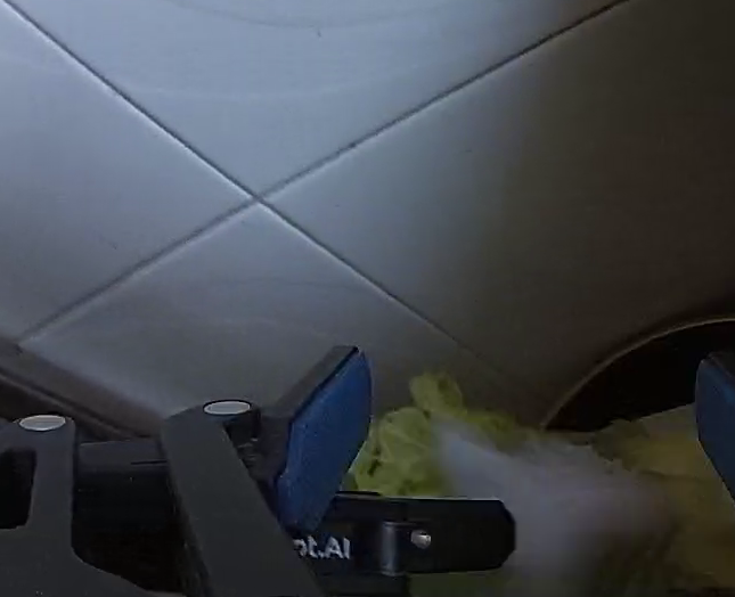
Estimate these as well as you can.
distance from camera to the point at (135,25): 24.7 centimeters.
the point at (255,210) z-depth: 31.7 centimeters.
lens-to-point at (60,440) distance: 9.3 centimeters.
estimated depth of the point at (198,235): 32.9 centimeters.
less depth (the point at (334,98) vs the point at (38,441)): The point at (38,441).
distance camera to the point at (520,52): 25.7 centimeters.
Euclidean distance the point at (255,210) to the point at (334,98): 6.3 centimeters.
